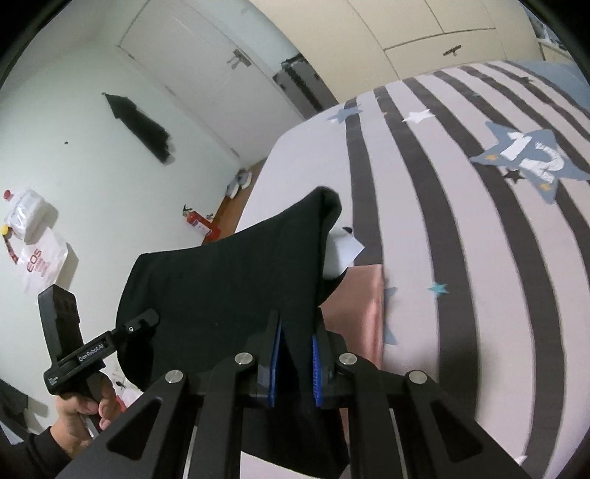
The 3D distance between point 335,163 and point 191,305 comes to 36.9 centimeters.
The 3D distance between point 265,111 and point 358,238 comes to 186.1 centimeters.
The 3D distance between point 233,311 and point 110,335 comes to 13.9 centimeters.
Point 450,380 lies at roughly 13.9 centimeters from the camera.
